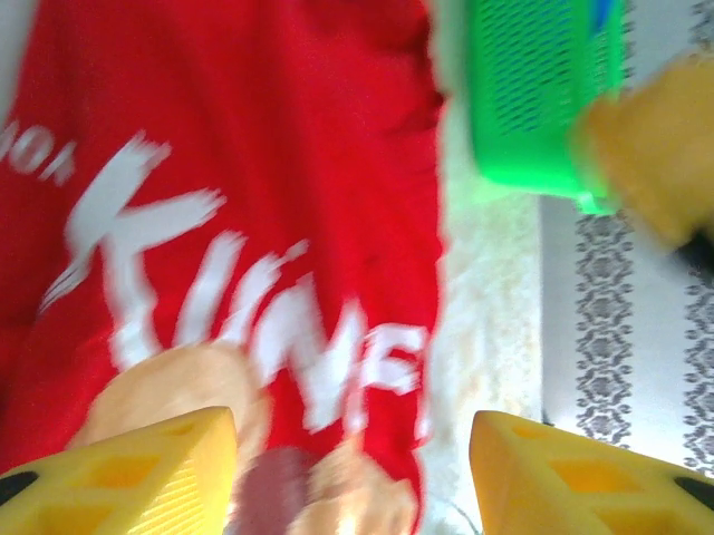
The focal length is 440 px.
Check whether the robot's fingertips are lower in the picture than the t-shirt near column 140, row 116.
yes
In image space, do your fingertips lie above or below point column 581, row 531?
above
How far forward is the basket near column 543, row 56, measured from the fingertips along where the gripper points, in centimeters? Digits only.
29.8
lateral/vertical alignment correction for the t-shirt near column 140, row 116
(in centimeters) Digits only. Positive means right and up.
-6.9, 5.5
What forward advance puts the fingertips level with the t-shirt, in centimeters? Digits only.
7.9
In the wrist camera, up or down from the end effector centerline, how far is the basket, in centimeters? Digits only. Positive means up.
7.4
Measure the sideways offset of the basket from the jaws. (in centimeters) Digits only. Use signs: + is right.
14.4
